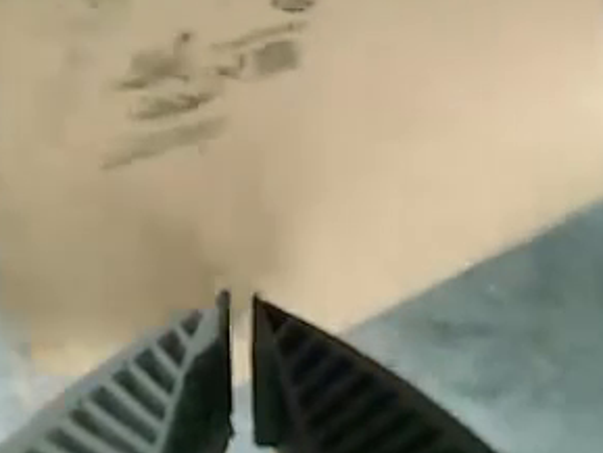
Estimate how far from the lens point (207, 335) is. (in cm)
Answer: 12.0
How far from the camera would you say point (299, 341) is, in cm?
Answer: 12.1
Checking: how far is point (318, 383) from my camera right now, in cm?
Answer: 11.1
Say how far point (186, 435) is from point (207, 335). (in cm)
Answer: 1.8
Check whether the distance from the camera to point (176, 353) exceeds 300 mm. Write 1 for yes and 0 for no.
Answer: 0
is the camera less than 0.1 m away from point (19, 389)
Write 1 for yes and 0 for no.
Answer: 0
